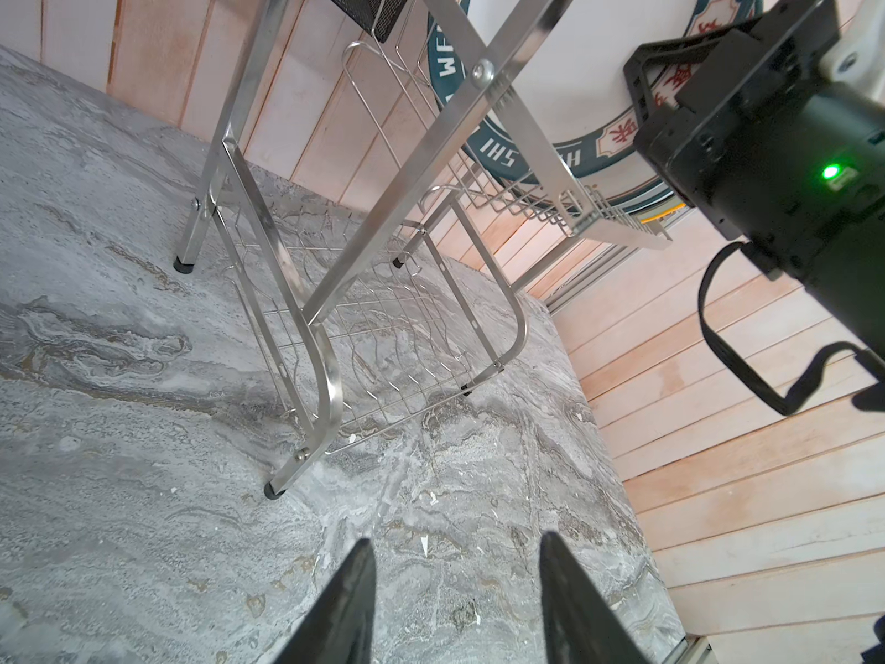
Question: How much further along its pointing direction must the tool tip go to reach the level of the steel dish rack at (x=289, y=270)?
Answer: Estimated 188 mm.

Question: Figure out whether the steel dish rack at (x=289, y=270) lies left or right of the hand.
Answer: Left for the steel dish rack at (x=289, y=270).

